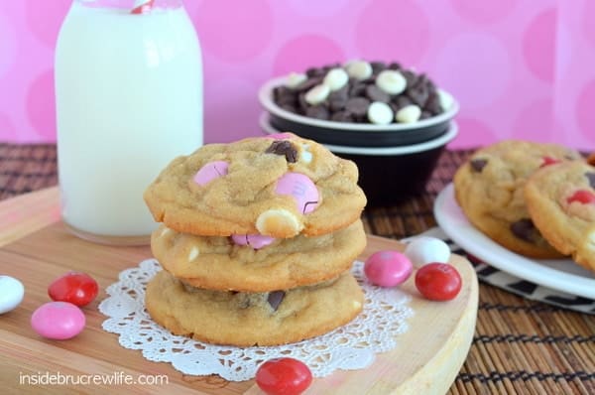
A ruler laid along the cookie on plate at <257, 189> would read about 74 millimeters.
Between the black bowl at <353, 129> and the pink m&m candy at <58, 321>, the one that comes first in depth is the pink m&m candy.
The distance of the cookie on plate at <257, 189> from the bowl of chocolate chips at <358, 104> is about 168 millimeters.
The object referred to as the white paper doily at <248, 360> is roughly 106 millimeters long.
The Euclidean distance from the pink m&m candy at <58, 321> to the white paper doily at <248, 360> measures 66 millimeters.
The span of the black bowl at <353, 129> along its longest direction is 83 millimeters.
